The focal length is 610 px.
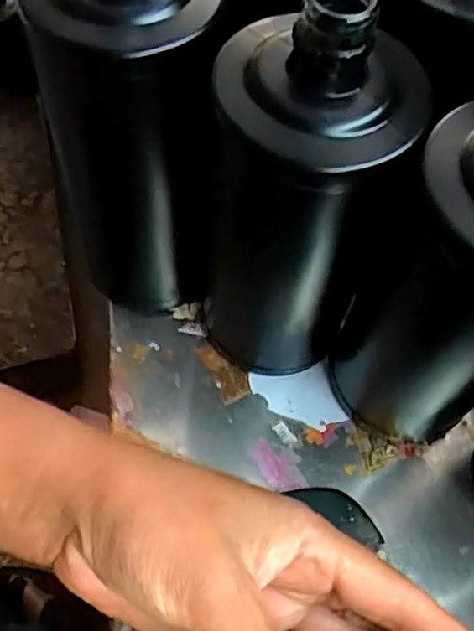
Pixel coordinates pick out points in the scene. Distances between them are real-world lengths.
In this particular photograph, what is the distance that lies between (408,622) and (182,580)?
0.082 meters

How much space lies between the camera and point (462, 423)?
344 millimetres

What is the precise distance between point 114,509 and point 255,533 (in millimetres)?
47

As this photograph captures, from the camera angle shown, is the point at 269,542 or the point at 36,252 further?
the point at 36,252

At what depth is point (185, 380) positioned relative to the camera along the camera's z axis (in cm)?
34.3

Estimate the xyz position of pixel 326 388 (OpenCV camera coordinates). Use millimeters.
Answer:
(51, 41, 345)

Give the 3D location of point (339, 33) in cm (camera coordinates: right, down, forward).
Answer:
(3.2, -8.9, 19.8)

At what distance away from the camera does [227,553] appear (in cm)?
18.6

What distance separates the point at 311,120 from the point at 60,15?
0.339ft

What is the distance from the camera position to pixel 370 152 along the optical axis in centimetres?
21.0

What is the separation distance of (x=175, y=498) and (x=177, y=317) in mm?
177

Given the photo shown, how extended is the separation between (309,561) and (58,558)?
0.088 metres

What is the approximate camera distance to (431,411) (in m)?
0.303

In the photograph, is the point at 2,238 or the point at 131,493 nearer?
the point at 131,493

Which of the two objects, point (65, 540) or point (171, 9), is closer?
point (65, 540)

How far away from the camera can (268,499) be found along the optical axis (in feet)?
0.699

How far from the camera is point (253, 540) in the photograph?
201 millimetres

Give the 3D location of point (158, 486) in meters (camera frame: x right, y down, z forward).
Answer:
(-0.026, 0.057, 0.201)

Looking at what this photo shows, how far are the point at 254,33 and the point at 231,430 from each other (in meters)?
0.194

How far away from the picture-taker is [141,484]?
20.1 centimetres

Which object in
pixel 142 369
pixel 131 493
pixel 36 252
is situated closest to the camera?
pixel 131 493

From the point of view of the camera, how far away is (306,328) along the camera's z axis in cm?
30.7

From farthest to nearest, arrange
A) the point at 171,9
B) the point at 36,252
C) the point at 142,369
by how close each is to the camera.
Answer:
the point at 36,252
the point at 142,369
the point at 171,9
